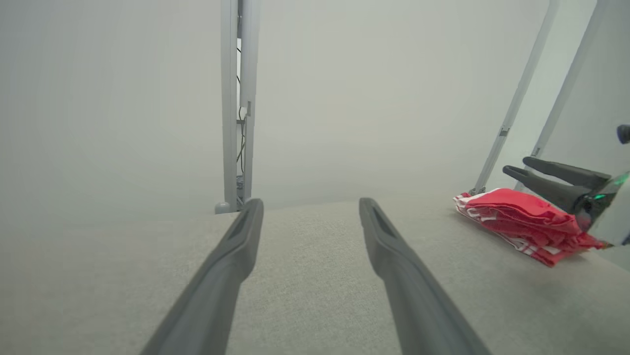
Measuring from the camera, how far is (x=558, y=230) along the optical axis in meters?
0.327

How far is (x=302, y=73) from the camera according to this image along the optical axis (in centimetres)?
57.7

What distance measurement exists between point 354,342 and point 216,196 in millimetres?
521

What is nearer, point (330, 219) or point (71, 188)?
point (330, 219)

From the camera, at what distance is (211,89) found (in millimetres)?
512

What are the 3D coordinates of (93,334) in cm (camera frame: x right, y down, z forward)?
(-16.7, 11.1, 17.2)

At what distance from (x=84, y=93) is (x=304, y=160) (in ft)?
1.586

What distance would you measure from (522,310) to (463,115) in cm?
75.0

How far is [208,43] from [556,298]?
68.7 centimetres

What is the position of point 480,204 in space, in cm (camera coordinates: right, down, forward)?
(28.1, 2.9, 40.0)

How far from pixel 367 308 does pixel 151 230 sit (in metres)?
0.277

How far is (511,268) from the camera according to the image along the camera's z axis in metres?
0.316

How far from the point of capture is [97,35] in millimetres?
402

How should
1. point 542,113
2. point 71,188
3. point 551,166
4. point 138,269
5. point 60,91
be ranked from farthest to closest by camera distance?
point 542,113 → point 71,188 → point 60,91 → point 551,166 → point 138,269

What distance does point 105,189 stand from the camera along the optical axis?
0.510 metres

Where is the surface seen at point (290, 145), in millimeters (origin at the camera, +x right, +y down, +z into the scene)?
(-63, -113, 649)

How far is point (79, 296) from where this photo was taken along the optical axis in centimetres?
20.1

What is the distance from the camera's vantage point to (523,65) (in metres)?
0.824

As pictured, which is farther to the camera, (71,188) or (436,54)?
(436,54)

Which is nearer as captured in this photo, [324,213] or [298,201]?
[324,213]

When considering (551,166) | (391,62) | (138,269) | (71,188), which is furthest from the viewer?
(391,62)

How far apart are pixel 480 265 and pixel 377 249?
0.315 m

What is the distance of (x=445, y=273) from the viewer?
0.286 meters
